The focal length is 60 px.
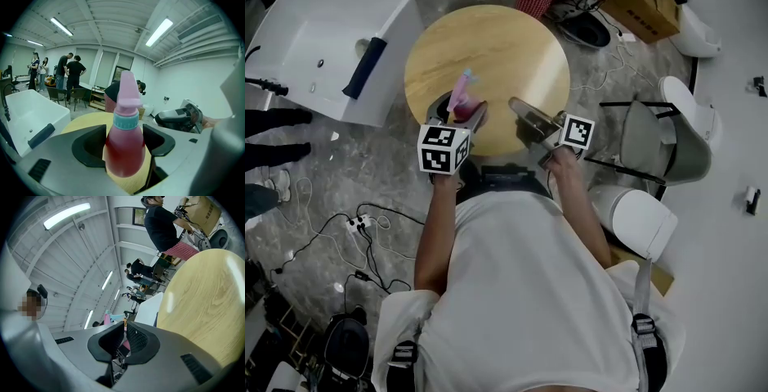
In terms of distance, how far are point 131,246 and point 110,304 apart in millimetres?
3508

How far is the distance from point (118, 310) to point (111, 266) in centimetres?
284.8

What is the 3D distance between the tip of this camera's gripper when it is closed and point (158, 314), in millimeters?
430

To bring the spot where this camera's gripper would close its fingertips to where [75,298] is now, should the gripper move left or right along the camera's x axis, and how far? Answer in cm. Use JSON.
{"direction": "left", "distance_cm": 162.0}

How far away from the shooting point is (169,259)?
135.7cm

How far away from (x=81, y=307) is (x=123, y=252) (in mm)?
3472

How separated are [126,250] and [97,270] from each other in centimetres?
183.0

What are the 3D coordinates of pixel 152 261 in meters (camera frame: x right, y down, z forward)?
(1.197, -1.314, 2.096)

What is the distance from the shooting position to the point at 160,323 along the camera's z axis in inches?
13.17

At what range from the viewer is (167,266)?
1.599 metres

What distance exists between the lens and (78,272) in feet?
4.769

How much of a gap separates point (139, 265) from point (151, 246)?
3.946ft

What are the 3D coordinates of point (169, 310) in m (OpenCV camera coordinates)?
(0.285, 0.114, 0.302)

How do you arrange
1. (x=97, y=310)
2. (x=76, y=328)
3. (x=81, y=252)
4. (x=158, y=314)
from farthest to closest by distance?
(x=97, y=310), (x=76, y=328), (x=81, y=252), (x=158, y=314)

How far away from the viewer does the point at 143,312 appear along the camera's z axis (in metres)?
1.280

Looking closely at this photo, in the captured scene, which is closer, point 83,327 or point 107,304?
point 83,327

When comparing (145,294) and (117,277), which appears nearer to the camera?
(145,294)

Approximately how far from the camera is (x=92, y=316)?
9.473ft

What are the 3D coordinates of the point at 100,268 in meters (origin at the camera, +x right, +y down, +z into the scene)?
(-0.956, -0.987, 2.086)

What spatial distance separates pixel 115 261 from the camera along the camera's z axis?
3.193 m

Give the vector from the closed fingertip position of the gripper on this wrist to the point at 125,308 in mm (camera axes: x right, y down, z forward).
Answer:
(84, 1013, 3728)

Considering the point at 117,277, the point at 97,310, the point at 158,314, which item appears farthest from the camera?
the point at 117,277

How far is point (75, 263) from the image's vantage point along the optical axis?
4.033 ft

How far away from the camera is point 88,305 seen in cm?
249.6

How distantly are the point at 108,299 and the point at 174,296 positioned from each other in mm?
3694

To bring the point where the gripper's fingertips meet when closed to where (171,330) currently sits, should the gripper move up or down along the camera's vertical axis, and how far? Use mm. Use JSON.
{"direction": "down", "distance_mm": 141}

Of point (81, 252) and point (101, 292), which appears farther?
point (101, 292)
